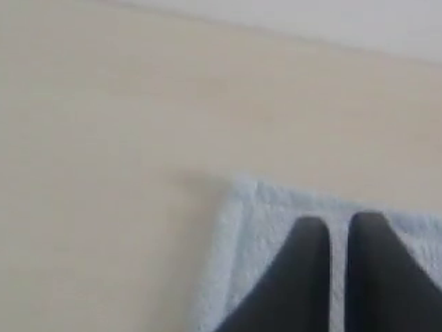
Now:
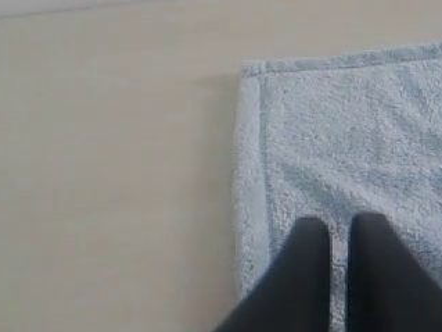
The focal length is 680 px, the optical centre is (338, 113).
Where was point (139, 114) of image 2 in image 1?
[94, 212]
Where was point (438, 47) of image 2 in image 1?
out of view
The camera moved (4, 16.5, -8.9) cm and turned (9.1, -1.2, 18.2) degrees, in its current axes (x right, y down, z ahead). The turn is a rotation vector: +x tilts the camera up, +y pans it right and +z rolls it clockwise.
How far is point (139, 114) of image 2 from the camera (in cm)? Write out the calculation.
In image 1: (94, 212)
Lens distortion: small
Without the rotation = (94, 212) rotated by (-9.1, 1.2, -18.2) degrees = (161, 396)
Parallax in y = 396 - 114 = 282 px
Pixels from centre = 396 - 113 = 283 px
Depth = (focal length * move down - pixels from centre * move ahead) / parallax = (680 * 16.5 - 283 * (-8.9)) / 282 = (11220 - (-2518.7)) / 282 = 13738.7 / 282 = 48.7 cm
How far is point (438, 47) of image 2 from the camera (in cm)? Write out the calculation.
In image 1: out of view, so can't triangulate
Estimated depth: about 51.4 cm
